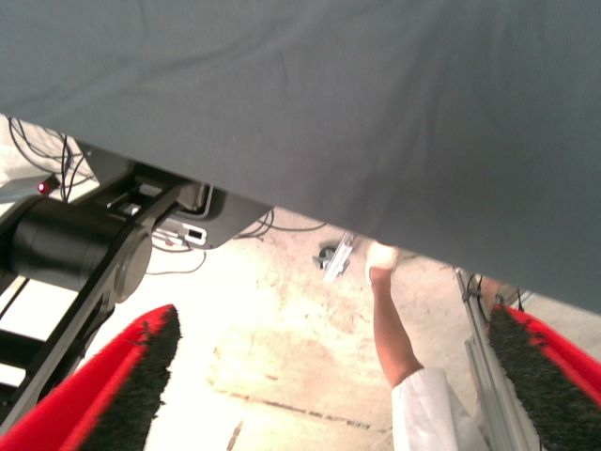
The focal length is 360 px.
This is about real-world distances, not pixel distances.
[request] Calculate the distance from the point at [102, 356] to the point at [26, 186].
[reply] around 62.8in
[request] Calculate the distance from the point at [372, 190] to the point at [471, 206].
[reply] around 2.5in
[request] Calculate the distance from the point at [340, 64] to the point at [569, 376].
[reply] around 6.5in
